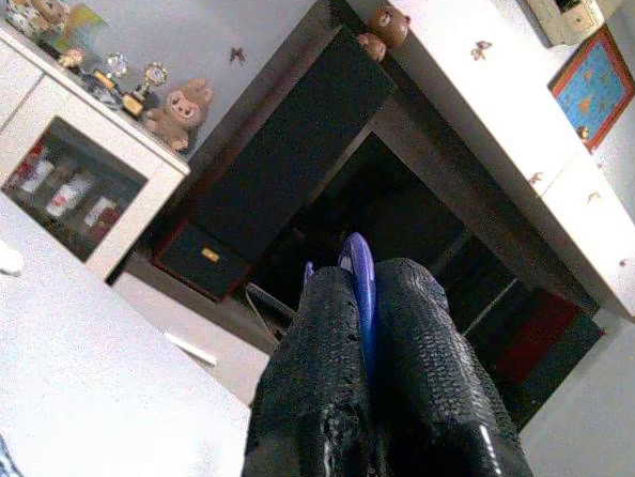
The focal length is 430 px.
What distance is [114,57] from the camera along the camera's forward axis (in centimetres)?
122.9

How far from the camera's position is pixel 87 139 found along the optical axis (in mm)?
1029

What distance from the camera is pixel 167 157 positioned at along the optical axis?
1071 mm

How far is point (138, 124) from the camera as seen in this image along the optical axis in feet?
4.016

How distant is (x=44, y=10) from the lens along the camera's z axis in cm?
116.0

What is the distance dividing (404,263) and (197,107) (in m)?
1.337

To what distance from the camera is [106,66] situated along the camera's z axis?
4.013 ft

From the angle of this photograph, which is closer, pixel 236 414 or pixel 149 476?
pixel 149 476

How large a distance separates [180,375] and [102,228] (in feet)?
2.225

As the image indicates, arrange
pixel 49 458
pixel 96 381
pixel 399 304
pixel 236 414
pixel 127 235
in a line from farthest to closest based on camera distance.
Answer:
1. pixel 127 235
2. pixel 236 414
3. pixel 96 381
4. pixel 49 458
5. pixel 399 304

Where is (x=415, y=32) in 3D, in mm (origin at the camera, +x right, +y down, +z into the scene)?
(301, -631, 1311)

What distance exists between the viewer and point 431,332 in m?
0.066

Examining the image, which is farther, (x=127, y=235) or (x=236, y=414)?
(x=127, y=235)

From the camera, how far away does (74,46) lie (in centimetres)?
118.7

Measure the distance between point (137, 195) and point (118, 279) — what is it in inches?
8.95

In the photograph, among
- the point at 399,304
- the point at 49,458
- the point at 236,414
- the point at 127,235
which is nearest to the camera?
the point at 399,304

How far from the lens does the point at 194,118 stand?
130.9cm

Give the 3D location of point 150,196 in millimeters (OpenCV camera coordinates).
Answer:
(-415, -105, 1082)

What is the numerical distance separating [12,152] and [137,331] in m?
0.668

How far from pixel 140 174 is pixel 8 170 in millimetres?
276

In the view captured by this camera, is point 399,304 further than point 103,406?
No

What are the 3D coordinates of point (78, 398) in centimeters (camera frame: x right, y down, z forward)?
(-22.1, 14.8, 40.5)

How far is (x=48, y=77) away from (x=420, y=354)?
1.140 meters
